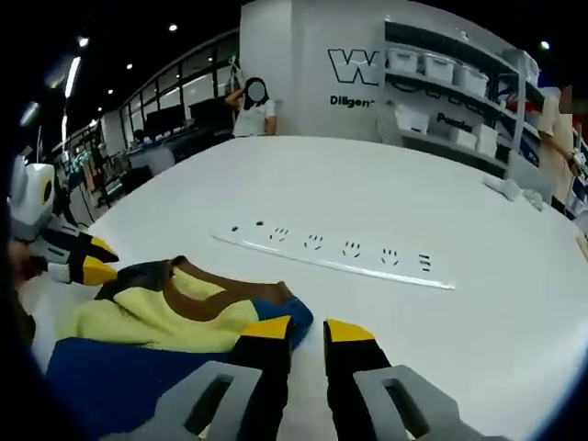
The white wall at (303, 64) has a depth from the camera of one hundred sixty-seven centimetres.
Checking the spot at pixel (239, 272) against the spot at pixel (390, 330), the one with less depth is the spot at pixel (390, 330).
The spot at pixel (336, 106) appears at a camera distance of one hundred ninety centimetres.
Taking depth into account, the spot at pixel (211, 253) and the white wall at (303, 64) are two hundred forty-six centimetres apart.
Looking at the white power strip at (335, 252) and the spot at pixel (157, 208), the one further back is the spot at pixel (157, 208).
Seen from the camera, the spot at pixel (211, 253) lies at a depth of twenty centimetres.
